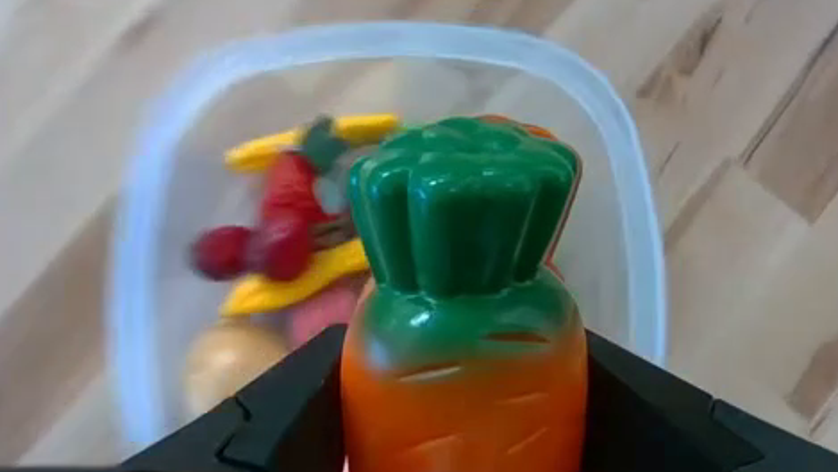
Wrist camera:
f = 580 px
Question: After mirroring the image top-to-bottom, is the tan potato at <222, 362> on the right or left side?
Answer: left

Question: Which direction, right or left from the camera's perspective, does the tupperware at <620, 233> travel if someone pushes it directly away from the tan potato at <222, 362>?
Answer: right

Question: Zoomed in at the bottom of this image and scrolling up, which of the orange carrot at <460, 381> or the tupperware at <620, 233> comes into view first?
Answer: the orange carrot

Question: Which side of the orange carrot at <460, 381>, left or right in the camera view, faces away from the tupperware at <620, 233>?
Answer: left

